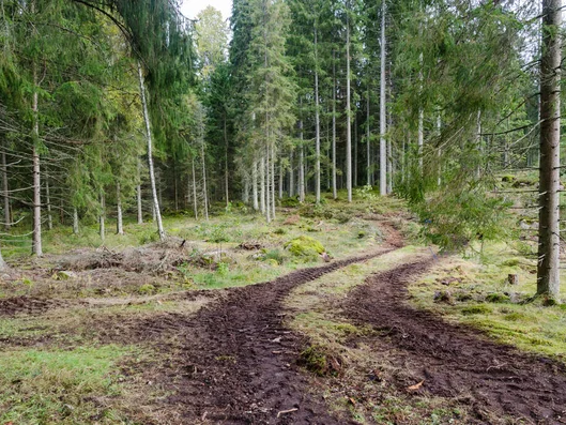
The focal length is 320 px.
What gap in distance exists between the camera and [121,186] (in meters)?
18.0

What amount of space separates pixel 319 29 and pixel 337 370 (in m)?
27.4

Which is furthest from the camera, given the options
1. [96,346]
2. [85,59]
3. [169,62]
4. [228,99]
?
[228,99]

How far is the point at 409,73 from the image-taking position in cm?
641

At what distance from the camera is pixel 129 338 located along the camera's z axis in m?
4.34

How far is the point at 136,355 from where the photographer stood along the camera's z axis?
12.4 ft

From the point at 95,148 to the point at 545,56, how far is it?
10412mm

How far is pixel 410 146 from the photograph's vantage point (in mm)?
5808

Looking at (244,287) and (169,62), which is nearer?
(169,62)

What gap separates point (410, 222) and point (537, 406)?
17111mm

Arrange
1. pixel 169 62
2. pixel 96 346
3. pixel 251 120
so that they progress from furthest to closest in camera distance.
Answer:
pixel 251 120 → pixel 169 62 → pixel 96 346

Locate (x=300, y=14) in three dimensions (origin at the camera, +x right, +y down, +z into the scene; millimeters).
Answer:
(1295, -15259, 24621)

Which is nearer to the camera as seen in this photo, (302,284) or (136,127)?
(302,284)

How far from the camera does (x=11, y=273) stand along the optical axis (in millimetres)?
7056

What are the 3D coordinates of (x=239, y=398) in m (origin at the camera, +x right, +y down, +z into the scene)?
(-0.42, 1.76, 3.00)

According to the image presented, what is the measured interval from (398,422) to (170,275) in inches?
282

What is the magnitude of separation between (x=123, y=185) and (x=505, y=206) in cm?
1788

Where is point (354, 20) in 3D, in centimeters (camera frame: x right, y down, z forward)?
(531, -1425, 2387)

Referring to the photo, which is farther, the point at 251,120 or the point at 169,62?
the point at 251,120

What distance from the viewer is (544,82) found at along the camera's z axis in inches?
214

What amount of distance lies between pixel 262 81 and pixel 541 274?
1884 cm

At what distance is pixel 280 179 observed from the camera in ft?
100

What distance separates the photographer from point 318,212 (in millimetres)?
22713
